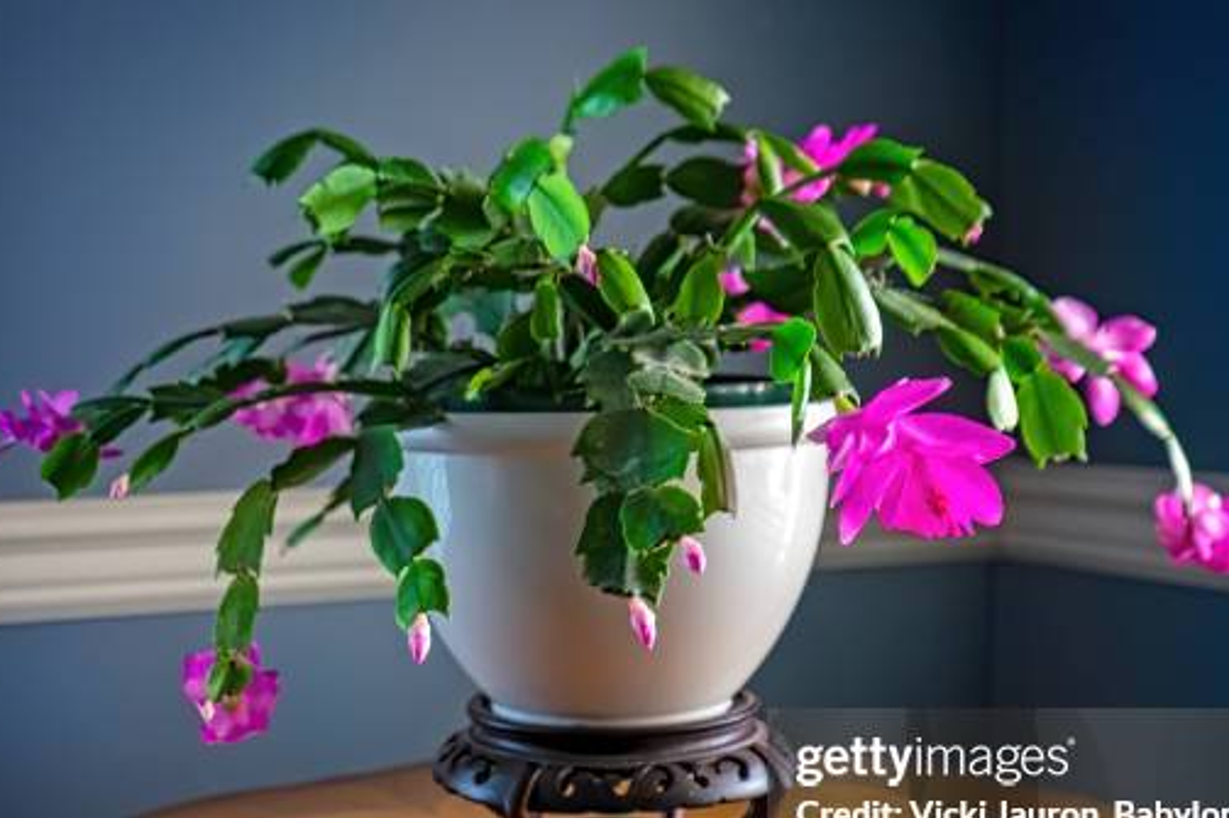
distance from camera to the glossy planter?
I'd say 1149 mm.
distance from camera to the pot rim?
I'd say 1127 mm.
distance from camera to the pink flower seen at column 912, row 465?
I'd say 1073 mm.
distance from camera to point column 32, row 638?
I'd say 1507 mm.
